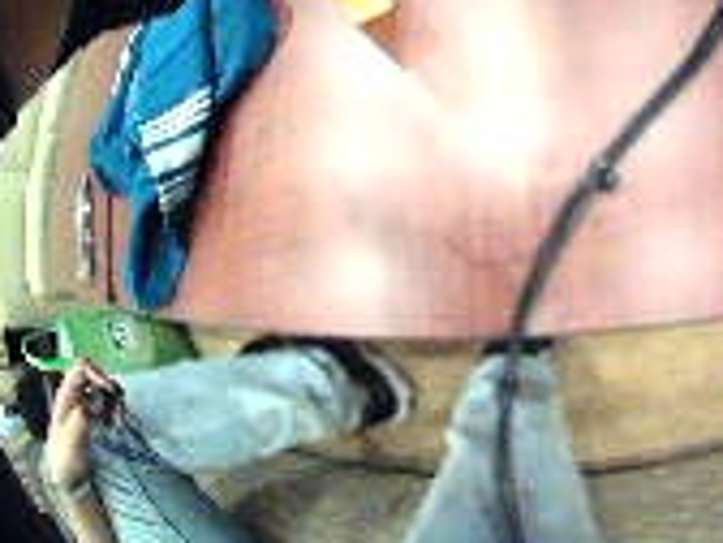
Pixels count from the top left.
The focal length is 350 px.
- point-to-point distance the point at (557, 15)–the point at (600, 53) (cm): 4.3
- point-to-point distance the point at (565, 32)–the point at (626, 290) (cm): 17.1
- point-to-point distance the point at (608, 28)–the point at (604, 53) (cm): 2.5
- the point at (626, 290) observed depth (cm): 15.0
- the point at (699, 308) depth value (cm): 13.1
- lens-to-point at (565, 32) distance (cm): 16.2
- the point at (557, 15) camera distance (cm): 16.4
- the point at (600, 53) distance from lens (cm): 15.3
